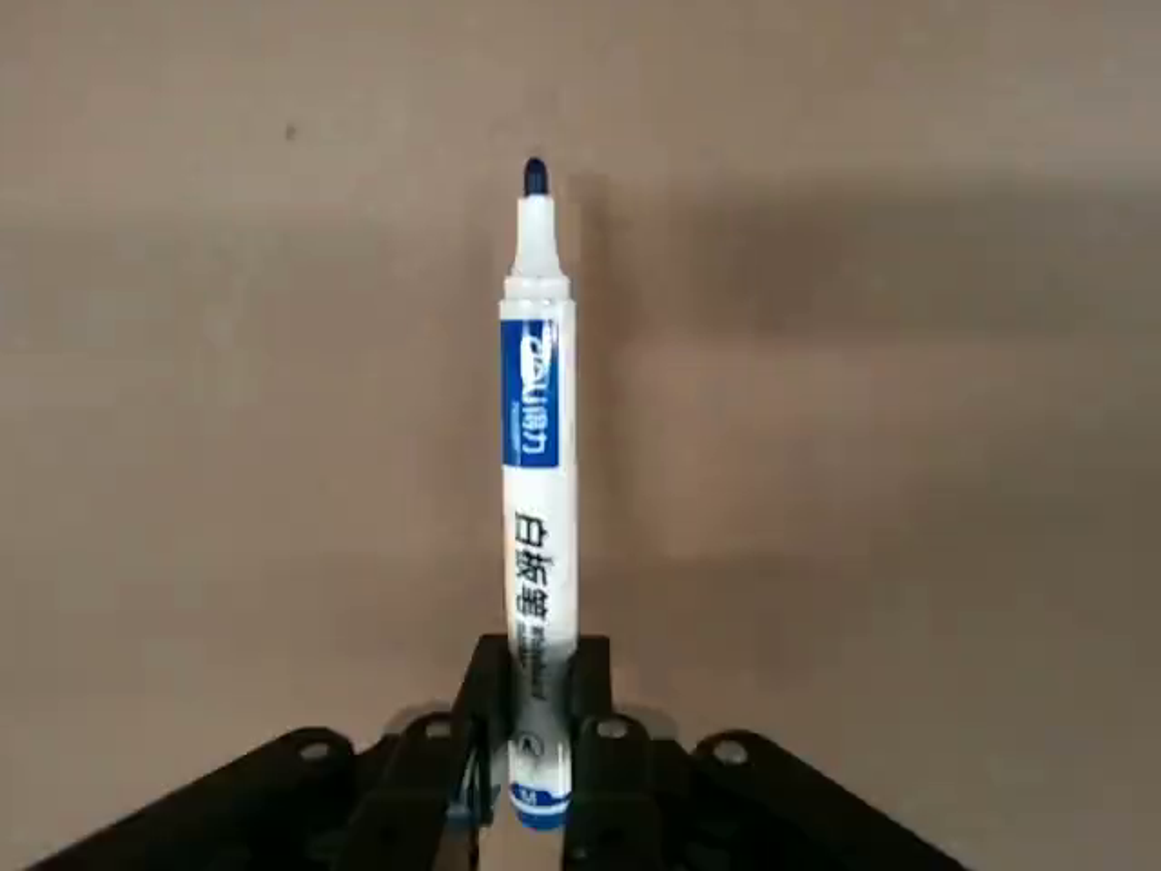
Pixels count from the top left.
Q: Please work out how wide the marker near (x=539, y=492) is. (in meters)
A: 0.015 meters
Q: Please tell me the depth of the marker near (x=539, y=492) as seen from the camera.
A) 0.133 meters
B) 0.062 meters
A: A
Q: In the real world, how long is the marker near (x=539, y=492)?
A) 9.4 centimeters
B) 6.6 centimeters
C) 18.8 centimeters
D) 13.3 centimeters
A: D
